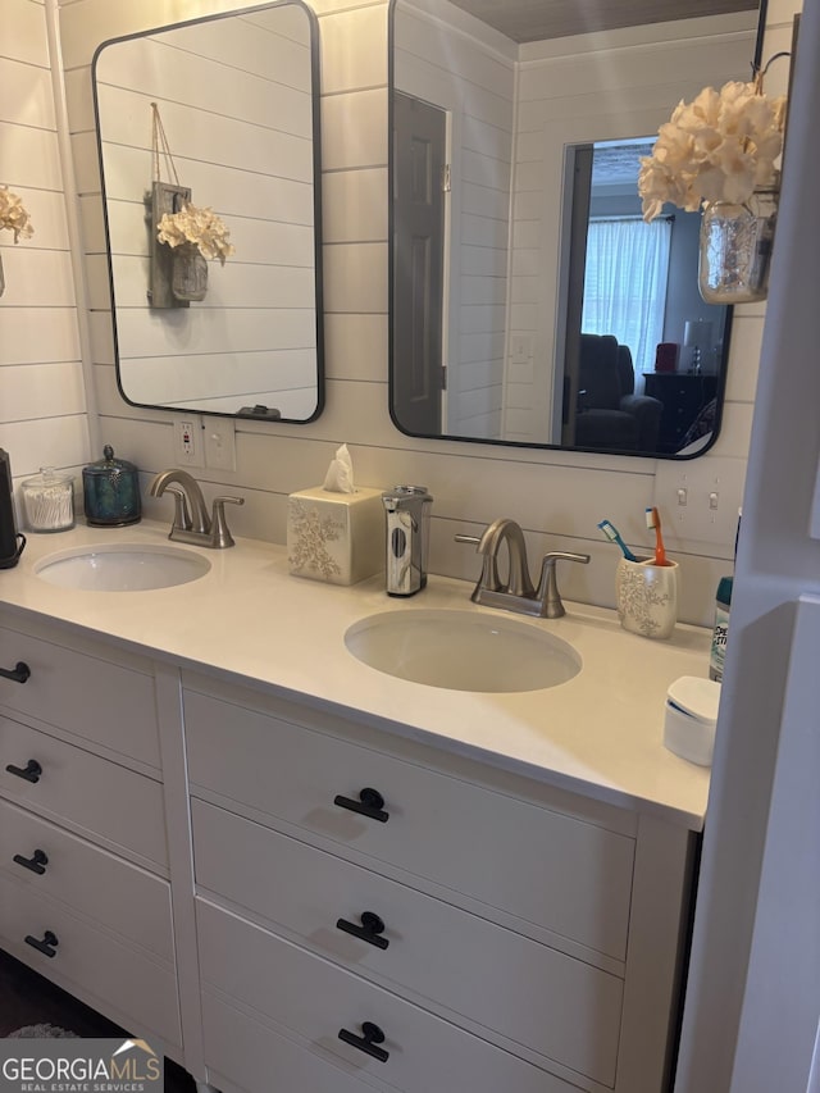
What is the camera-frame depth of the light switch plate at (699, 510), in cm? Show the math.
Edges: (715, 446), (715, 558)
Physical size across the view: about 17.3 cm
Apparent size = 558 - 446 = 112 px
Focal length: about 850 px
Depth = focal length * physical size / apparent size = 850 * 17.3 / 112 = 131.3 cm
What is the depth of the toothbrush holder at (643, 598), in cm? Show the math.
Edges: (646, 559), (646, 638)
Physical size across the view: about 12.0 cm
Apparent size = 638 - 559 = 79 px
Depth = focal length * physical size / apparent size = 850 * 12.0 / 79 = 129.1 cm
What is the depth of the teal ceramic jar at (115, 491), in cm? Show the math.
Edges: (109, 445), (109, 527)
Physical size across the view: about 18.5 cm
Apparent size = 527 - 445 = 82 px
Depth = focal length * physical size / apparent size = 850 * 18.5 / 82 = 191.8 cm
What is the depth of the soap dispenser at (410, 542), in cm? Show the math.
Edges: (407, 486), (407, 598)
Physical size across the view: about 19.3 cm
Apparent size = 598 - 486 = 112 px
Depth = focal length * physical size / apparent size = 850 * 19.3 / 112 = 146.5 cm
